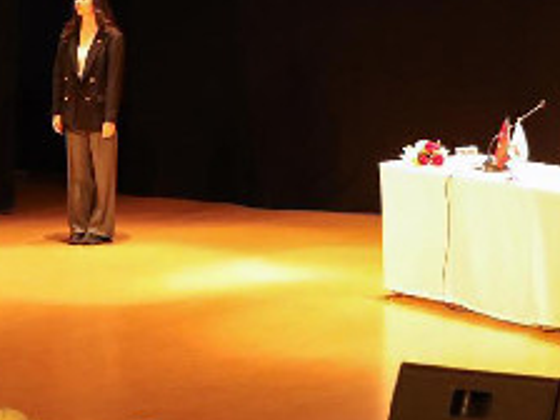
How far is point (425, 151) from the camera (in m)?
9.141
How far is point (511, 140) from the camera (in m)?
8.973
